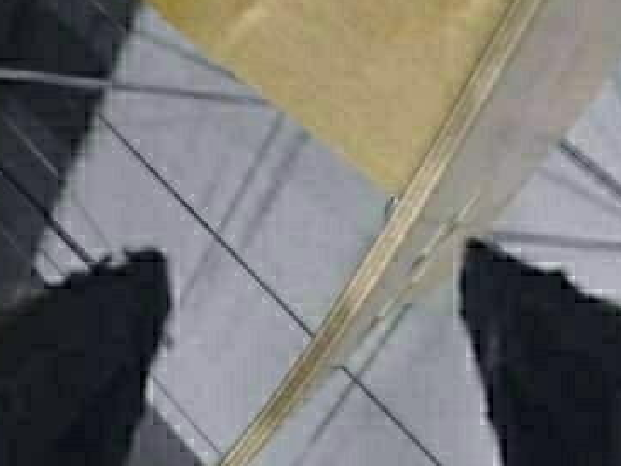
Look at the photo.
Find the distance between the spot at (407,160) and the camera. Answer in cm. 83.4cm.
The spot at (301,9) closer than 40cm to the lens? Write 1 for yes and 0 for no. 0
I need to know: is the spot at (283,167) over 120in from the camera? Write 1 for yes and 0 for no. 0
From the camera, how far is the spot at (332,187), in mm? 1381mm.
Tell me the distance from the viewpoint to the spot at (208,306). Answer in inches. 61.5in.
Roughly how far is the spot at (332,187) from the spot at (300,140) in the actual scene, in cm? 7.4cm.
